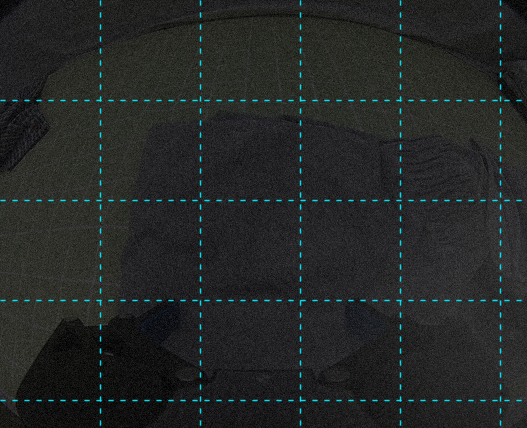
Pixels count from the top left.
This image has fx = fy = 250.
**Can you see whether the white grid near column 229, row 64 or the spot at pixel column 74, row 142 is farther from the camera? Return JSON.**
{"value": "white grid near column 229, row 64"}

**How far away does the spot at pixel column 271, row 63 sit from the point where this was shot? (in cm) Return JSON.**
{"value_cm": 41.7}

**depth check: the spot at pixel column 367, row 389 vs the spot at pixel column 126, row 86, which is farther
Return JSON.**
{"value": "spot at pixel column 126, row 86"}

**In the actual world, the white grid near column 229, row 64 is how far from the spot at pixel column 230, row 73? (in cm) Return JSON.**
{"value_cm": 4.2}

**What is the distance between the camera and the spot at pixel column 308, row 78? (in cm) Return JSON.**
{"value_cm": 39.0}

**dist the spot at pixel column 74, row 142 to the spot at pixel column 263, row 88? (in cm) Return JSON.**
{"value_cm": 34.7}

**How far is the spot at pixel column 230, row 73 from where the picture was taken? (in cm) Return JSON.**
{"value_cm": 40.2}

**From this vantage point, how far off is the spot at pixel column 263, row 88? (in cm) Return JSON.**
{"value_cm": 37.4}

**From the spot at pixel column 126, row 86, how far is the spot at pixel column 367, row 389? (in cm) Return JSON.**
{"value_cm": 57.9}

